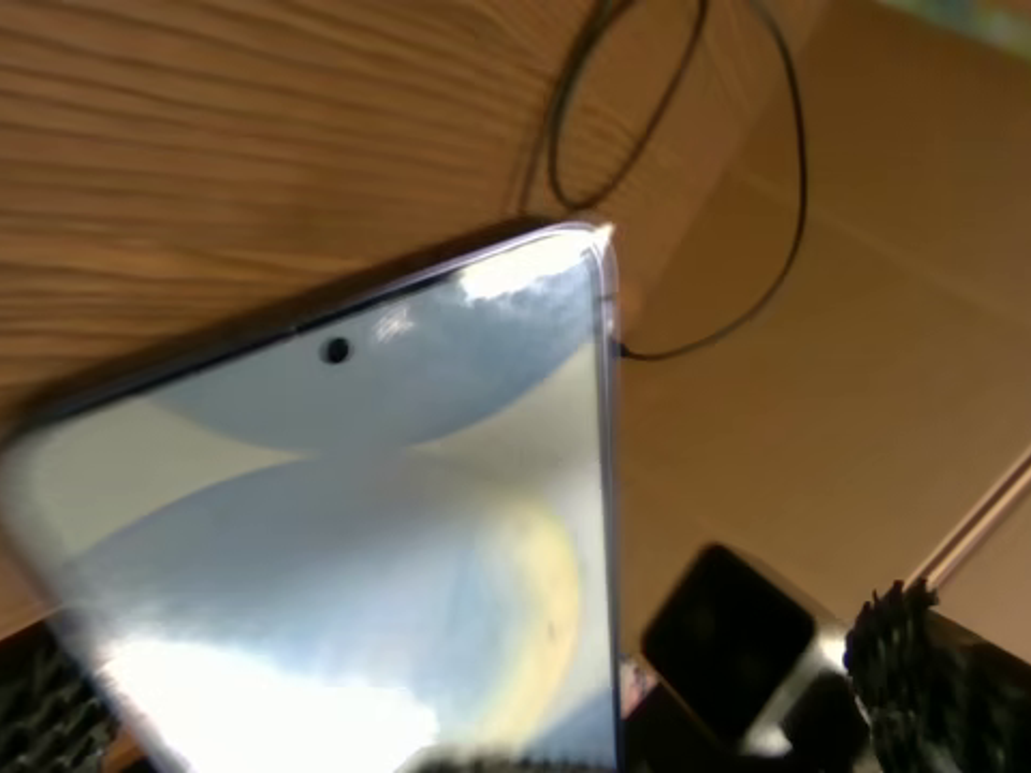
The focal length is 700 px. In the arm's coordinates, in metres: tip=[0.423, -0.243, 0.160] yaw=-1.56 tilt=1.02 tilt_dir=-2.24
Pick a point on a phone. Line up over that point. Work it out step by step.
Phone: at (306, 512)
Where the gripper would land: (429, 601)
Gap right in the image ≈ -0.005 m
Gap up in the image ≈ 0.019 m
Image right, in the arm's axes = (cos(yaw), sin(yaw)) = (cos(-1.56), sin(-1.56)) = (0.011, -1.000)
Image up, in the arm's axes = (-sin(yaw), cos(yaw)) = (1.000, 0.011)
Move = gap right × image right + gap up × image up = -0.005 × (0.011, -1.000) + 0.019 × (1.000, 0.011) = (0.019, 0.005) m
New position = tip + move = (0.423, -0.243) + (0.019, 0.005) = (0.442, -0.238) m
Distance to move = √(0.019² + 0.005²) = 0.01965 m
Lined up before the move (within 0.02 m)? 0.01965 < 0.02, so yes
